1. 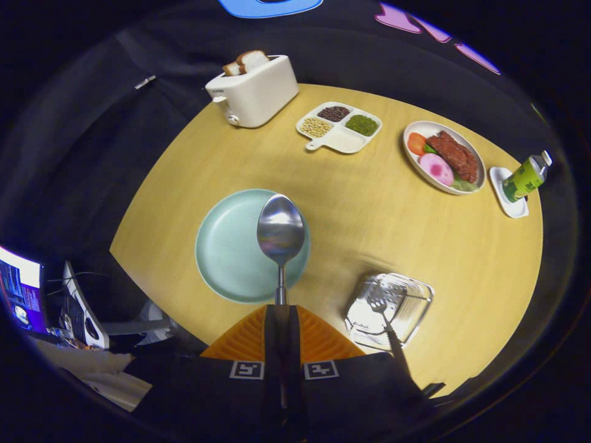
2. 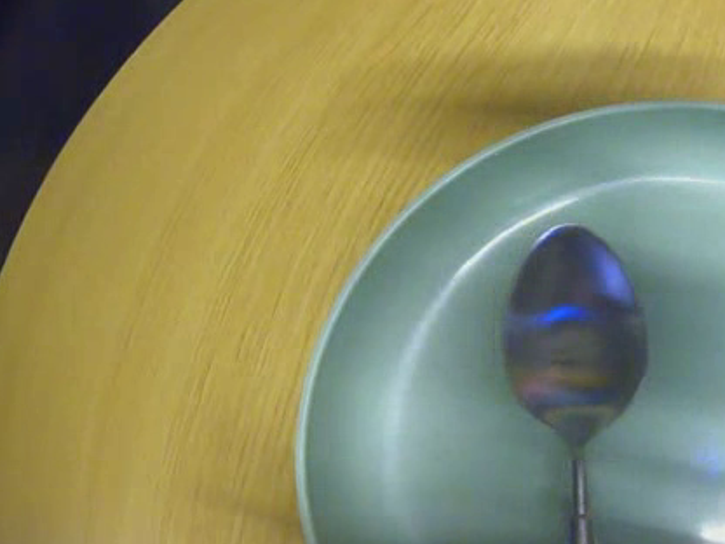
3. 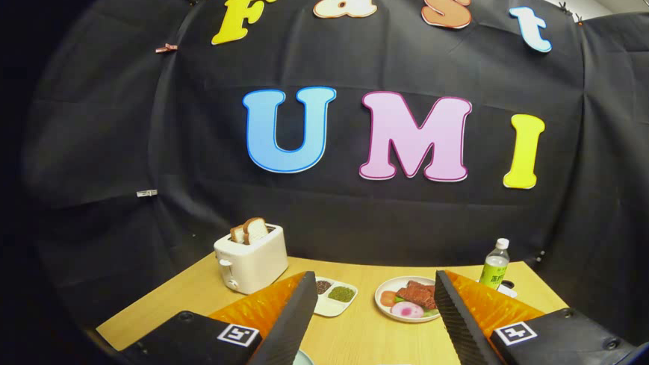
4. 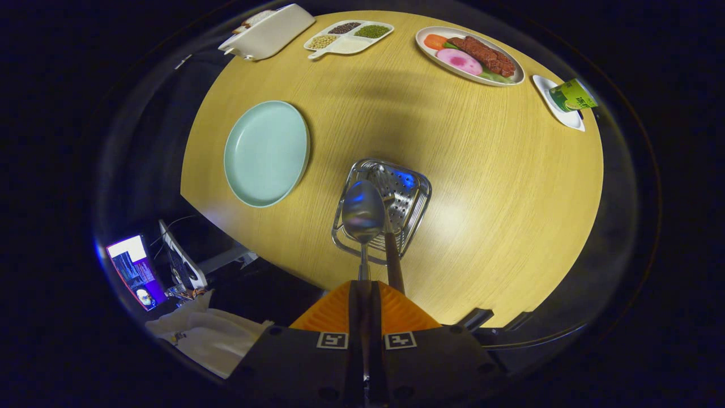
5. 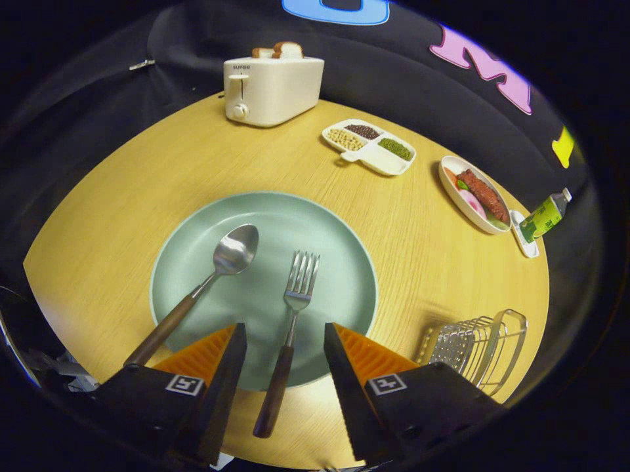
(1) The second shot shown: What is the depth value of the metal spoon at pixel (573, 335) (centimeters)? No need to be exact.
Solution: 13
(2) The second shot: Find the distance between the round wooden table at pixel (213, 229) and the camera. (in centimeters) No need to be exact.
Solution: 25
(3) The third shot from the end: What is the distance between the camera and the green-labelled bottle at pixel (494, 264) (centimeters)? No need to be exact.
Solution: 43
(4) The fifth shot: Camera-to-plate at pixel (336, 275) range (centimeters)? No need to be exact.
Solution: 20
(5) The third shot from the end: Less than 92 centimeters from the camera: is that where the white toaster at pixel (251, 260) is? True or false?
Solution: True
